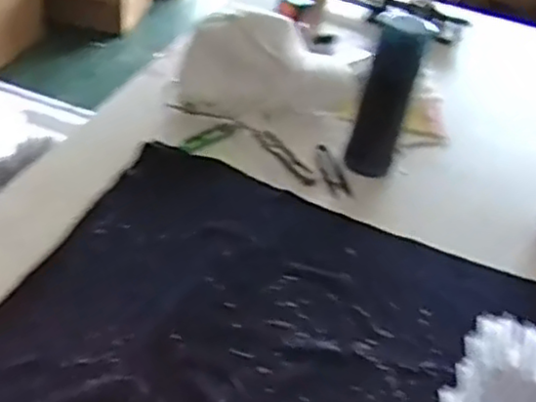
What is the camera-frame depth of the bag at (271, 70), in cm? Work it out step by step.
Edges: (185, 54), (363, 83)
Actual span across the line of sight ≈ 25.4 cm
Apparent span = √((363 − 185)² + (83 − 54)²) = 180 px
Focal length ≈ 710 px
Distance from the camera = focal length × actual span ÷ apparent span = 710 × 25.4 ÷ 180 = 100.2 cm
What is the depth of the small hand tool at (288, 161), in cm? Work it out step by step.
Edges: (255, 129), (315, 184)
Actual span across the line of sight ≈ 10.6 cm
Apparent span = √((315 − 255)² + (184 − 129)²) = 81 px
Distance from the camera = focal length × actual span ÷ apparent span = 710 × 10.6 ÷ 81 = 92.9 cm
